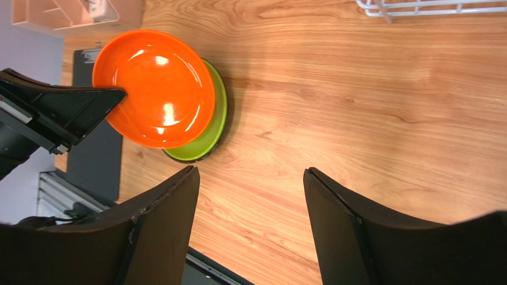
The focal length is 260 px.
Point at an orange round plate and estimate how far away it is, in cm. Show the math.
Pixel: (148, 64)
Edge pixels: (131, 31), (178, 146)
Size in the image = sqrt((178 - 131)^2 + (146 - 31)^2) = 124 px
True size: about 14.5 cm
Depth = focal length * true size / size in the image = 260 * 14.5 / 124 = 30.4 cm
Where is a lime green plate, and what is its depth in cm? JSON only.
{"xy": [189, 153], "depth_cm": 36.9}
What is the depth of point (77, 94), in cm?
29.2
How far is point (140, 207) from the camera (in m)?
0.086
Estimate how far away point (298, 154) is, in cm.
31.1
